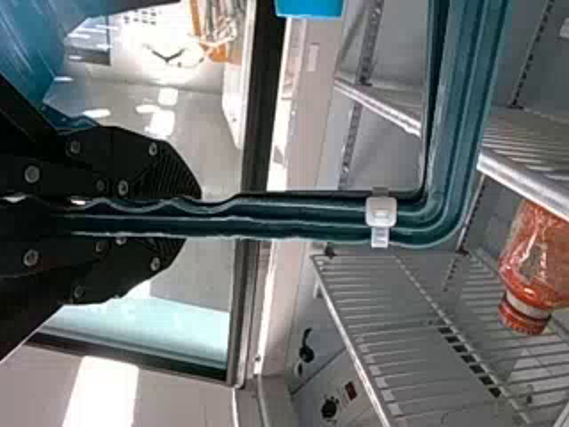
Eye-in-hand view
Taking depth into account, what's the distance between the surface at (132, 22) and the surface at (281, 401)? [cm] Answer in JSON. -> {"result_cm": 69.2}
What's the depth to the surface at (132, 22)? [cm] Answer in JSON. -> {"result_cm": 56.3}
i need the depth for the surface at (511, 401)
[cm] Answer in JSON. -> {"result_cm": 41.6}
